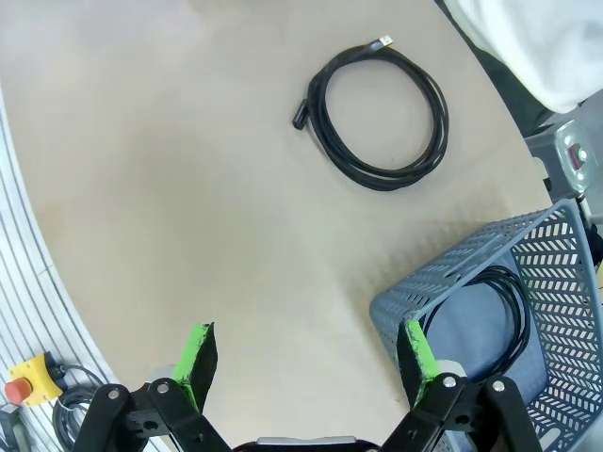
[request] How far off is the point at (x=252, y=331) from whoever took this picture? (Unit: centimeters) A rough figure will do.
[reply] Depth: 34 centimeters.
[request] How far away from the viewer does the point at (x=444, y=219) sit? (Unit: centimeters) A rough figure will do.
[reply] 37 centimeters from the camera.
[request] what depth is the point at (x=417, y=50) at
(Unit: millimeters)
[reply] Its depth is about 376 millimeters.
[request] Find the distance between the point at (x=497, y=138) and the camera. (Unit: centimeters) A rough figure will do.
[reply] 38 centimeters or so.
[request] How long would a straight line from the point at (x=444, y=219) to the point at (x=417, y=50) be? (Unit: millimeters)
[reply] Around 220 millimeters.
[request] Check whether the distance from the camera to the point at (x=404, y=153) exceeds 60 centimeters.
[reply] No.
